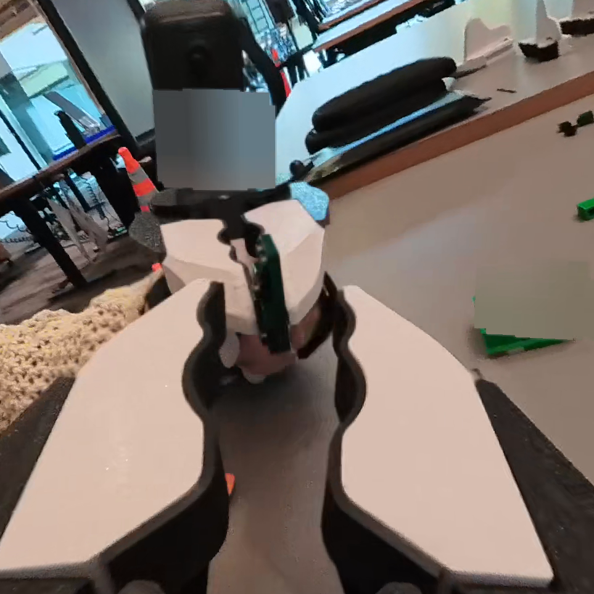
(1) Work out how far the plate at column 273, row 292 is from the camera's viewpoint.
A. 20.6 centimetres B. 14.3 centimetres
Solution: B. 14.3 centimetres
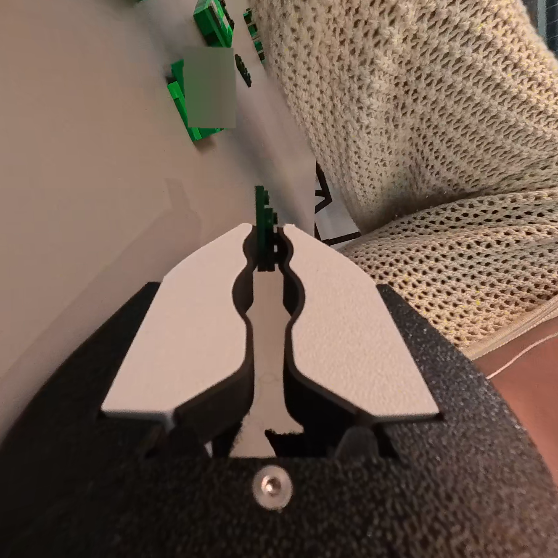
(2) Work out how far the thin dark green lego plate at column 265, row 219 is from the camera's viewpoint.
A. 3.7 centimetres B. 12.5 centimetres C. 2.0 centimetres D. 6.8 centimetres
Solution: B. 12.5 centimetres
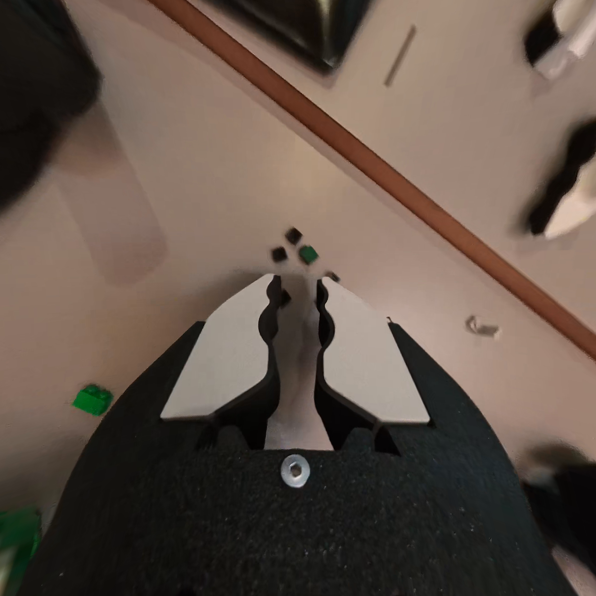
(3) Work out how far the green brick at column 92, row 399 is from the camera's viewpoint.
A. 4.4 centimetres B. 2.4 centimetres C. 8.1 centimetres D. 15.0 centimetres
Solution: D. 15.0 centimetres
